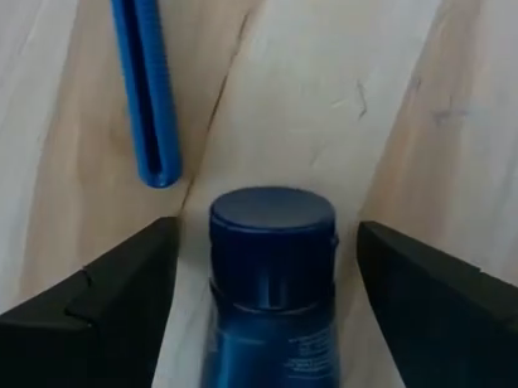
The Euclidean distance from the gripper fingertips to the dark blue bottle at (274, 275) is 2cm.
